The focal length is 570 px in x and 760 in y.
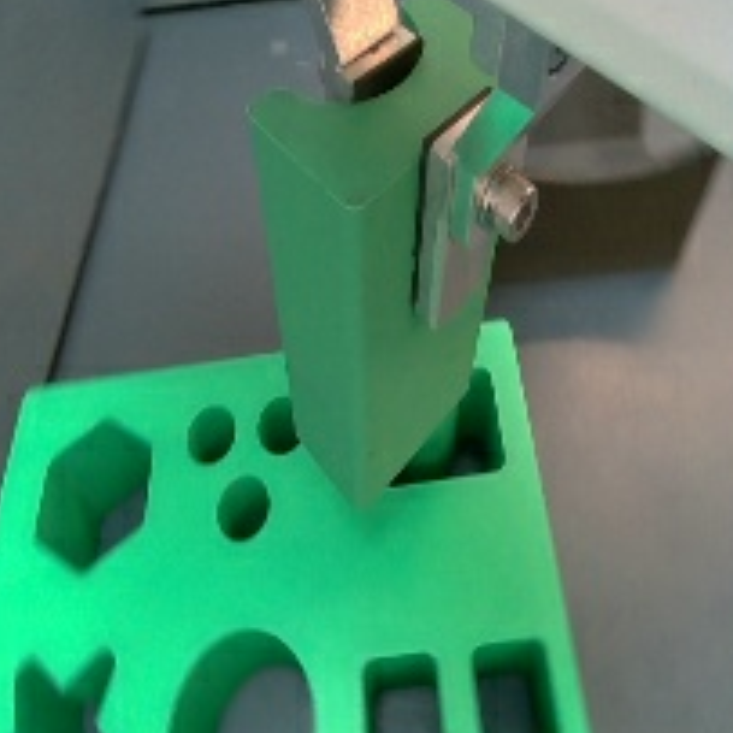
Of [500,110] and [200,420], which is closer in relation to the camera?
[500,110]

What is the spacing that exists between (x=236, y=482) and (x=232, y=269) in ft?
0.47

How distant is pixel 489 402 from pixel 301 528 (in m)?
0.09

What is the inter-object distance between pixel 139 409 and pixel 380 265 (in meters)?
0.17

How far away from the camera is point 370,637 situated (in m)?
0.20

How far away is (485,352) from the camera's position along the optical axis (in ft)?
0.82

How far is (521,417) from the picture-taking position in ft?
0.77

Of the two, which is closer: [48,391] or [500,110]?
[500,110]

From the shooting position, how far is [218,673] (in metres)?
0.22

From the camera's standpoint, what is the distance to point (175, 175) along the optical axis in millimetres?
392

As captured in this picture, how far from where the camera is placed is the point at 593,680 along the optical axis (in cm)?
23.6

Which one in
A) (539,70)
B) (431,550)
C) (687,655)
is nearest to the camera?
(539,70)

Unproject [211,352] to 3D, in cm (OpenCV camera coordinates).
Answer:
(-8.9, -0.6, 32.6)

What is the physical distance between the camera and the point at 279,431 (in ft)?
0.85

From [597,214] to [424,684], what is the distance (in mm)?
193

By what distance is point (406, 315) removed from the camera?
0.15 m

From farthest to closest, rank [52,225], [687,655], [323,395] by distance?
[52,225] → [687,655] → [323,395]

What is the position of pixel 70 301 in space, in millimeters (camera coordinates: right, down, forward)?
(-184, -30, 351)

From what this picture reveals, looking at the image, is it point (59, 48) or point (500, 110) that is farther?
point (59, 48)

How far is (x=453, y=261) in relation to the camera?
139mm

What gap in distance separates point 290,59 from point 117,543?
297mm

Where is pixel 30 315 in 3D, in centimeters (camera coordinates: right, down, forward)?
(-19.2, -2.2, 32.2)

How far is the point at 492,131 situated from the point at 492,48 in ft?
0.04
